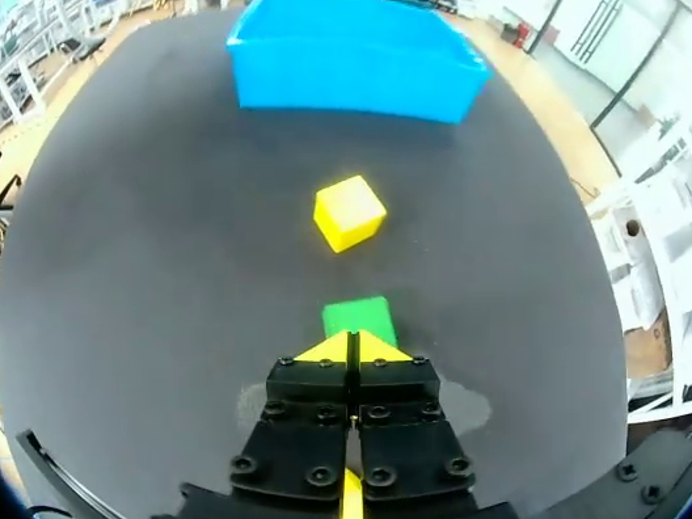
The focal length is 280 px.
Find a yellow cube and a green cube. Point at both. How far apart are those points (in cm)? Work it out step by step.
Yellow cube: pixel (350, 212), depth ~ 15.2 cm
Green cube: pixel (368, 313), depth ~ 13.9 cm
Difference across the image ~ 5.4 cm
Depth difference = 15.2 - 13.9 = 1.3 cm
Distance = sqrt(difference across the image**2 + depth difference**2) = sqrt(5.4**2 + 1.3**2) = 5.6 cm
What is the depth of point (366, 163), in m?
0.205
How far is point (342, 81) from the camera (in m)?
0.203
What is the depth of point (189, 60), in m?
0.237
